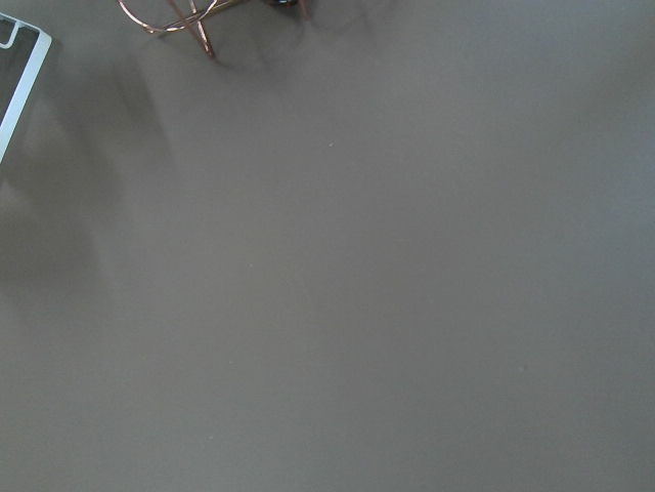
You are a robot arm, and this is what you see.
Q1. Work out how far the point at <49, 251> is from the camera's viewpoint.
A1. 0.415 meters

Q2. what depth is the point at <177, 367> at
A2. 0.399 meters

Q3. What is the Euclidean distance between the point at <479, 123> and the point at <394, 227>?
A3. 0.111 meters

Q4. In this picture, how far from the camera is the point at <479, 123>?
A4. 0.394 meters

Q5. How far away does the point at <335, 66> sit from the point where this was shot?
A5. 0.406 meters

